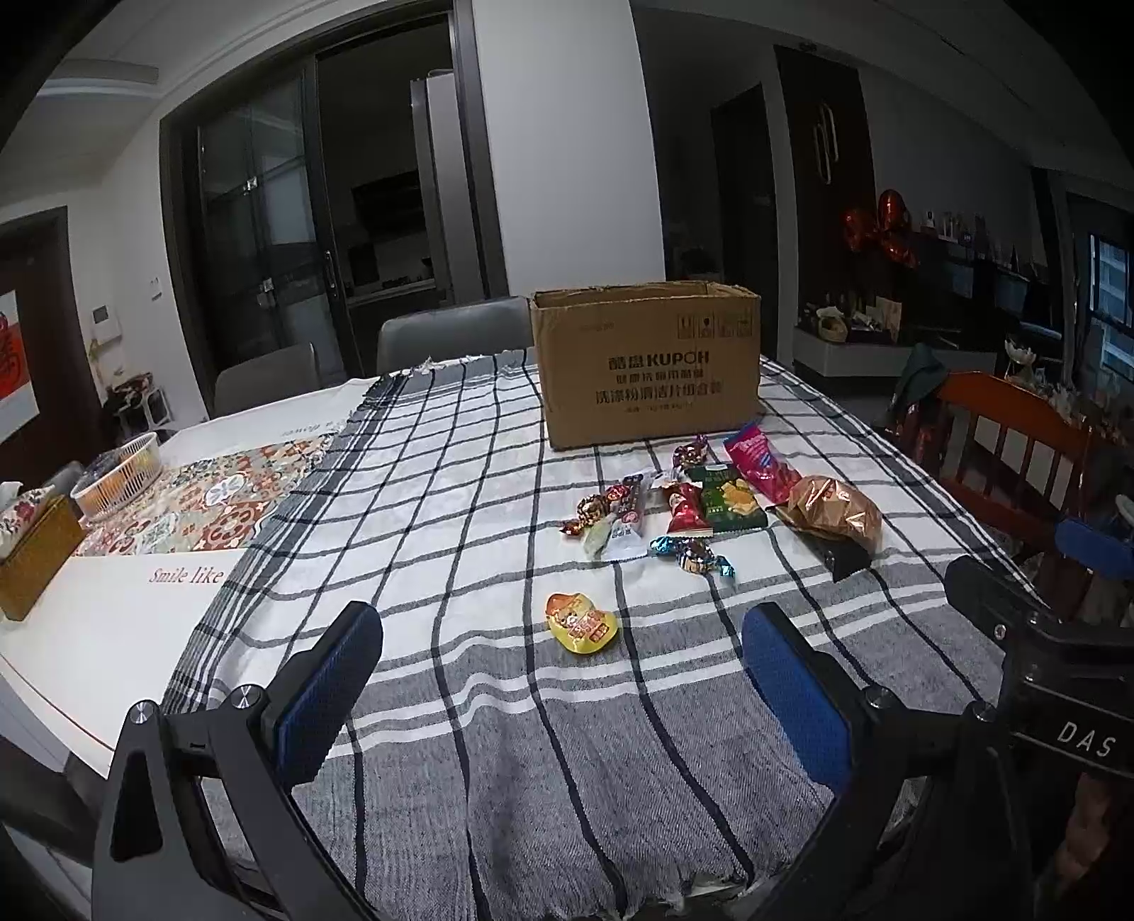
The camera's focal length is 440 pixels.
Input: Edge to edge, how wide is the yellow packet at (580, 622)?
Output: The yellow packet at (580, 622) is roughly 3.2 centimetres across.
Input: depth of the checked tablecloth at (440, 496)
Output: The estimated depth of the checked tablecloth at (440, 496) from the camera is 41.6 centimetres.
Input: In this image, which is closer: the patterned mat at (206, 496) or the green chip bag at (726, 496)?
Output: Checking the patterned mat at (206, 496) against the green chip bag at (726, 496), the one with less depth is the green chip bag.
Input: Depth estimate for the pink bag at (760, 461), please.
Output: The depth of the pink bag at (760, 461) is 35.3 centimetres.
